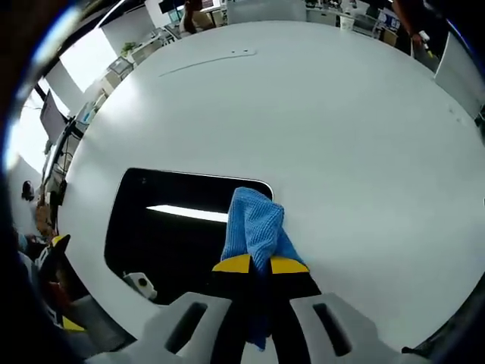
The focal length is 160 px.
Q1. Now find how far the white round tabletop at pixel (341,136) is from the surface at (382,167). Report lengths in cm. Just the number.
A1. 6.5

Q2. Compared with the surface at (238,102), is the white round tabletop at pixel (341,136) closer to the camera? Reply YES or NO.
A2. YES

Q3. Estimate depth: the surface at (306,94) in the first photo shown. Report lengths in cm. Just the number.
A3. 20.0

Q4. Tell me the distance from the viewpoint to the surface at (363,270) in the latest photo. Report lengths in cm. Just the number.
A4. 11.0

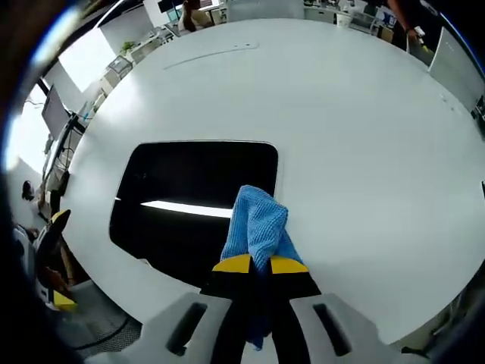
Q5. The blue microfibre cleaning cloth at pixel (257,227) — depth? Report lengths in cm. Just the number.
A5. 9.7

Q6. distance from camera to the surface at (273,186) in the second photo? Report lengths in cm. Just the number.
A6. 14.8

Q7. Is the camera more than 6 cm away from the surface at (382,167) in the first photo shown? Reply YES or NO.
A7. YES

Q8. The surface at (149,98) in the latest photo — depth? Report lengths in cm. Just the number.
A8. 26.1

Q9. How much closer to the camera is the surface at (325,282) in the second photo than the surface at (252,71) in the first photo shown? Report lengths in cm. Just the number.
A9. 12.9

